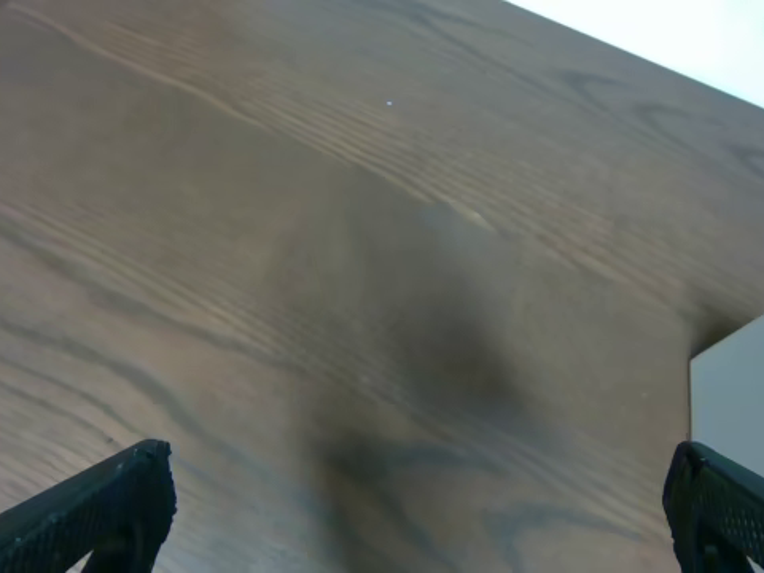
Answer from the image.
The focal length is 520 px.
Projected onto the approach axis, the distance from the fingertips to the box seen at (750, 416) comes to 7.0 inches.
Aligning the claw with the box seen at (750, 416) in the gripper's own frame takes 8.2 inches right and 5.4 inches down.
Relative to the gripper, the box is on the right.
